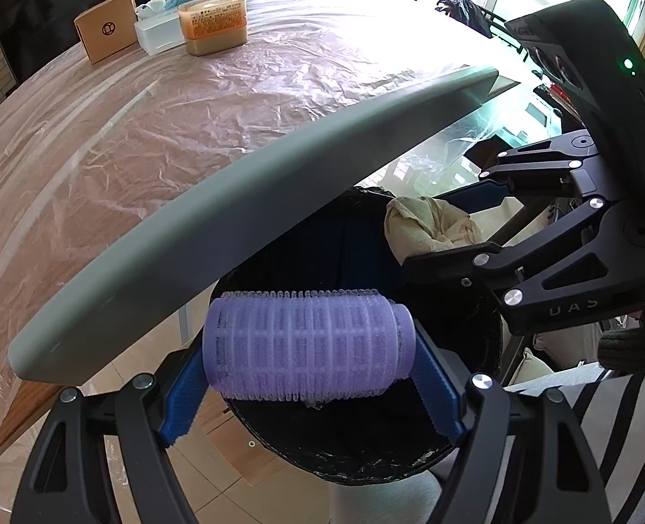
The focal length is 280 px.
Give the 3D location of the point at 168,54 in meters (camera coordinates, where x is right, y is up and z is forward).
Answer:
(-0.105, 0.144, 0.133)

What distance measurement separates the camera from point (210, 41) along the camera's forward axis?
12.6cm

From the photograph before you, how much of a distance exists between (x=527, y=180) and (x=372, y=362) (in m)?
0.137

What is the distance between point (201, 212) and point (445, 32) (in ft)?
1.041

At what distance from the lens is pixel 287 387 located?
8.5cm

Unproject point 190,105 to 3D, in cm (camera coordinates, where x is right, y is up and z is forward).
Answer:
(-6.2, 7.4, 10.7)

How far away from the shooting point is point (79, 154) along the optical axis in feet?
0.297

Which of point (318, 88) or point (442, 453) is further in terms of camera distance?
point (442, 453)

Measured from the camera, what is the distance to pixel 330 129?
3.09 inches

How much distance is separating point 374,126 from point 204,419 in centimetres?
43.5

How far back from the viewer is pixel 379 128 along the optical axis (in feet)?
0.303

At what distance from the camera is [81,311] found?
5.1 cm

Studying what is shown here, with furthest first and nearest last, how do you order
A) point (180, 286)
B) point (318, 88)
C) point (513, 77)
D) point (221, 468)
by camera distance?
point (221, 468) > point (513, 77) > point (318, 88) > point (180, 286)

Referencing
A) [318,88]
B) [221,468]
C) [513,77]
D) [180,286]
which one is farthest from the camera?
[221,468]

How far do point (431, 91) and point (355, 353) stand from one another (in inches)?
4.35

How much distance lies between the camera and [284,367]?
0.085 m

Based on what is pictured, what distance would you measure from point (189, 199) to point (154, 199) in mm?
33

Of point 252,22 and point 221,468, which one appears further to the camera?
point 221,468

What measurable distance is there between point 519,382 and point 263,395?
0.853 m

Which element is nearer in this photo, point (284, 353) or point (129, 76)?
point (284, 353)

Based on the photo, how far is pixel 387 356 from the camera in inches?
3.49

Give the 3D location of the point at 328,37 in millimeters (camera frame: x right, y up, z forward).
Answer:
(6, 157, 152)

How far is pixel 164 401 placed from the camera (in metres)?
0.063
